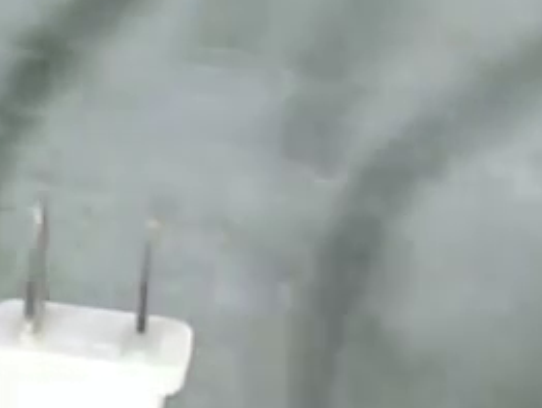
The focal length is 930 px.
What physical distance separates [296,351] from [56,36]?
0.09 meters

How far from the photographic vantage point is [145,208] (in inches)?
7.99

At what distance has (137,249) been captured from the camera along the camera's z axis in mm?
206

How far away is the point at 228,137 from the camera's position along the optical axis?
20.0 cm

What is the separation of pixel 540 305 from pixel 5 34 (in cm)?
13.2

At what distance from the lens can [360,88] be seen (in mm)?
200

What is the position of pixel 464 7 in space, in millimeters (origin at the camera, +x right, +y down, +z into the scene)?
(37, -38, 198)

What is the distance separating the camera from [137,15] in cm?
19.0

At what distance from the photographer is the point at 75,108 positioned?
0.19 m

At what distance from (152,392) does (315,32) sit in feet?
0.35

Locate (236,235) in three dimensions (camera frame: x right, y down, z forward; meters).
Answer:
(-0.007, 0.007, 0.207)

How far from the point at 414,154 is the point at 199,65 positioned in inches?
1.95

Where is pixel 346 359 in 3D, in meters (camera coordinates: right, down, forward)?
(0.018, 0.036, 0.220)

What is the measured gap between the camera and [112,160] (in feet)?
0.65

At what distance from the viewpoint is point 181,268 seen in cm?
20.8

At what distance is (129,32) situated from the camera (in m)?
0.19

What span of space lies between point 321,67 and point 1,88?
0.216 ft
